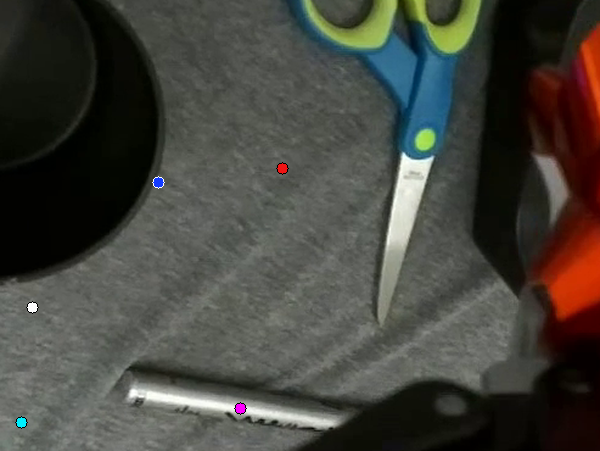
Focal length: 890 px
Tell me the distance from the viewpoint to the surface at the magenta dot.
~16.2 inches
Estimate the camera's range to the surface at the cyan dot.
~15.1 inches
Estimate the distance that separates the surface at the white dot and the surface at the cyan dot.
~2.1 inches
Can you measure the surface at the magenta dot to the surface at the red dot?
~4.5 inches
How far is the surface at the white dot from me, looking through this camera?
~14.4 inches
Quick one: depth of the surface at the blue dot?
~14.3 inches
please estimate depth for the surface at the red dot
~15.0 inches
